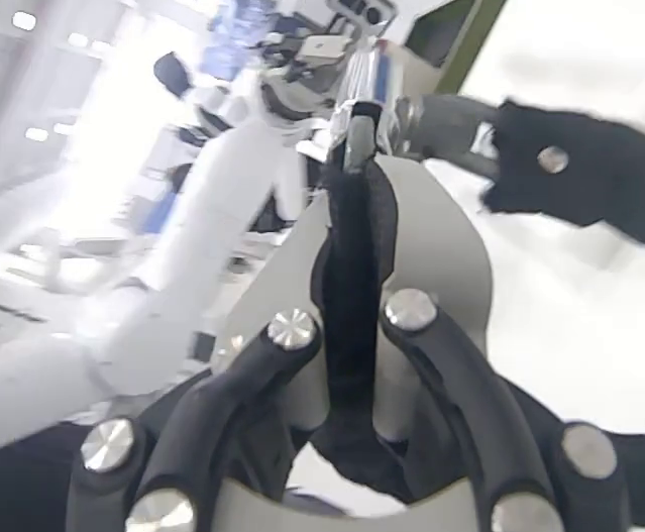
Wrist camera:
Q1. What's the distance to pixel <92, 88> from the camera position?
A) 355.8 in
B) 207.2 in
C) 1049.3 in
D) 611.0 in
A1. B) 207.2 in

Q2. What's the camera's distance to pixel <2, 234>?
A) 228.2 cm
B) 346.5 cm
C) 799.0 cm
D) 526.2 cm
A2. D) 526.2 cm

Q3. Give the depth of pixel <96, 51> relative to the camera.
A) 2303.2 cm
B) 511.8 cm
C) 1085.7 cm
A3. B) 511.8 cm

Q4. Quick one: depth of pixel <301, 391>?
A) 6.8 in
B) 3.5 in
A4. B) 3.5 in

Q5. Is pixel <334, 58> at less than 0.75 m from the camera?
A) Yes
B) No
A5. A) Yes

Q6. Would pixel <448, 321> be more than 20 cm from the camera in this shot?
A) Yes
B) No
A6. B) No

